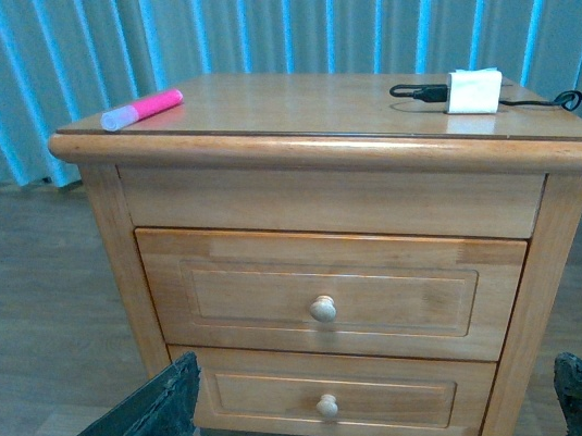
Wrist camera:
(1) what sideways move puts the gripper in line with the white charger block at pixel (472, 89)?
A) left 4.8 inches B) right 4.8 inches
Solution: B
(2) From where this photo was taken, how far away is the white charger block at pixel (472, 89)?
A) 3.5 inches B) 15.9 inches C) 34.1 inches D) 7.5 inches
Solution: B
